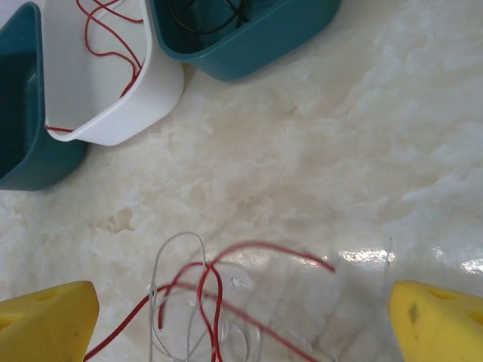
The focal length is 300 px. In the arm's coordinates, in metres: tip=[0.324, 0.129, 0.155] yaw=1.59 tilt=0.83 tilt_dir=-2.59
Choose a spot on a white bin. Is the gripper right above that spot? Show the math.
White bin: at (86, 83)
Where the gripper would land: (339, 272)
Gap right in the picture ≈ -0.299 m
Gap up in the picture ≈ 0.236 m
Picture right, in the arm's axes = (cos(yaw), sin(yaw)) = (cos(1.59), sin(1.59)) = (-0.019, 1.000)
Picture up, in the arm's axes = (-sin(yaw), cos(yaw)) = (-1.000, -0.019)
Move = gap right × picture right + gap up × picture up = -0.299 × (-0.019, 1.000) + 0.236 × (-1.000, -0.019) = (-0.230, -0.303) m
New position = tip + move = (0.324, 0.129) + (-0.230, -0.303) = (0.094, -0.174) m
Length of the move = √((-0.230)² + (-0.303)²) = 0.380 m
Lined up (within 0.02 m)? 0.380 ≥ 0.02, so no
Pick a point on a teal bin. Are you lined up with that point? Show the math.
Teal bin: at (35, 160)
Where the gripper would land: (339, 272)
Gap right in the picture ≈ -0.306 m
Gap up in the picture ≈ 0.118 m
Picture right, in the arm's axes = (cos(yaw), sin(yaw)) = (cos(1.59), sin(1.59)) = (-0.019, 1.000)
Picture up, in the arm's axes = (-sin(yaw), cos(yaw)) = (-1.000, -0.019)
Move = gap right × picture right + gap up × picture up = -0.306 × (-0.019, 1.000) + 0.118 × (-1.000, -0.019) = (-0.112, -0.308) m
New position = tip + move = (0.324, 0.129) + (-0.112, -0.308) = (0.212, -0.179) m
Length of the move = √((-0.112)² + (-0.308)²) = 0.328 m
Lined up (within 0.02 m)? 0.328 ≥ 0.02, so no
